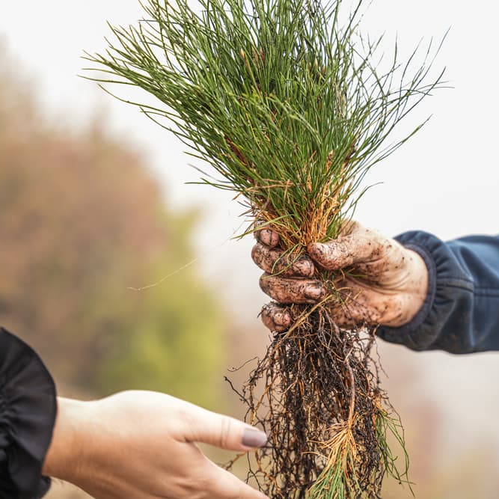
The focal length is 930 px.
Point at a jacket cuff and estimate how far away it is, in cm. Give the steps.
Location: (435, 299)
Endpoints: (432, 347), (437, 238)
Span in pixels = √((437 - 432)² + (347 - 238)²) = 109 px
True span ≈ 8.0 cm
Depth = focal length × true span / span in pixels = 930 × 8.0 / 109 = 68.3 cm
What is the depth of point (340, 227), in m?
0.628
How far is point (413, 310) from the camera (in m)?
0.678
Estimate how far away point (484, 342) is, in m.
0.722
